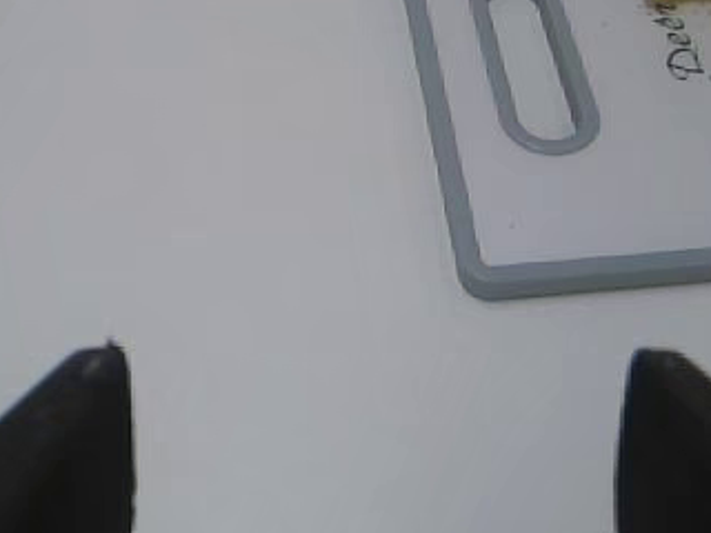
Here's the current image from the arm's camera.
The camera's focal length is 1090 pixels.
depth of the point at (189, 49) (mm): 466
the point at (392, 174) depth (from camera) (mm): 428
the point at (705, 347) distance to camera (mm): 387
